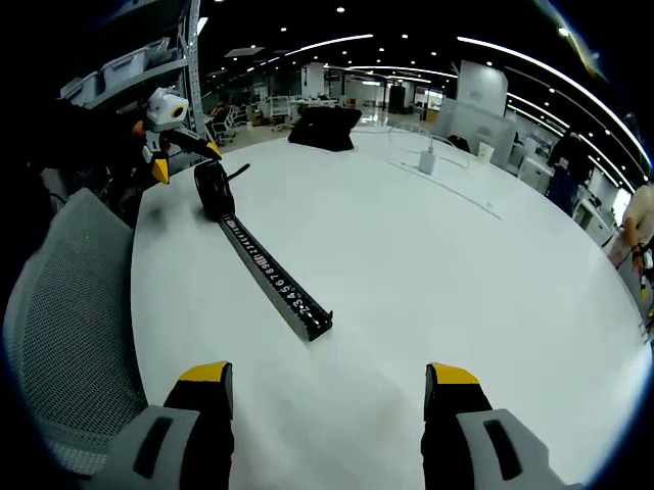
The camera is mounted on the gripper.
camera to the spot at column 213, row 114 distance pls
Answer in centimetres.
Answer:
Its depth is about 356.0 centimetres.
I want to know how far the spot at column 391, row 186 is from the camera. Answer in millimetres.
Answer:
Maybe 373 millimetres.
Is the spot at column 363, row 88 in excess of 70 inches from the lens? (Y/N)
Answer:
Y
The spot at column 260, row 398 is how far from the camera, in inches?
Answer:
I'd say 5.3 inches.
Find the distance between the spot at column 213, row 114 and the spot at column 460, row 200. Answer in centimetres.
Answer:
Just about 534.6 centimetres.
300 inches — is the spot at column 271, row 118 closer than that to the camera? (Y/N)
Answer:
Y
